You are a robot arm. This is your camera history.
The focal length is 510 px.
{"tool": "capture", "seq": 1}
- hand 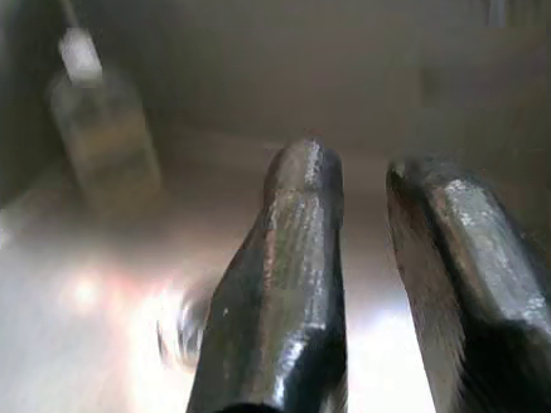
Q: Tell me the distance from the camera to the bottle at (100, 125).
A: 18.5in.
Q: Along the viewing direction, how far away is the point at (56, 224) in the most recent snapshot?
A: 20.8in.
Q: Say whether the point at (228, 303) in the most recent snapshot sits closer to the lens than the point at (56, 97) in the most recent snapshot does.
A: Yep.
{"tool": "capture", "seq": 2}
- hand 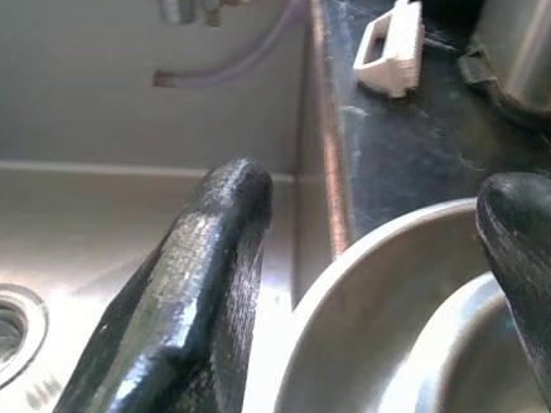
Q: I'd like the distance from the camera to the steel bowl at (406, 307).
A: 6.0in.
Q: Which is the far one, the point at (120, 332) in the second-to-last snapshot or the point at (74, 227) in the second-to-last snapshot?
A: The point at (74, 227) in the second-to-last snapshot.
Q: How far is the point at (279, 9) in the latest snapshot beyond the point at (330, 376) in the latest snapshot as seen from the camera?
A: 10.9in.
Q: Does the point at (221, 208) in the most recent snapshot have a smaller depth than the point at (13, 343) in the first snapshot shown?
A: Yep.
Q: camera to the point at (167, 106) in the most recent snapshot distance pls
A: 19.6in.
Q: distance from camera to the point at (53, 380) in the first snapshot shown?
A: 16.1in.
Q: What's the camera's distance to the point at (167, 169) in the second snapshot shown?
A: 21.8in.
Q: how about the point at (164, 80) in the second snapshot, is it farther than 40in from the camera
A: Nope.
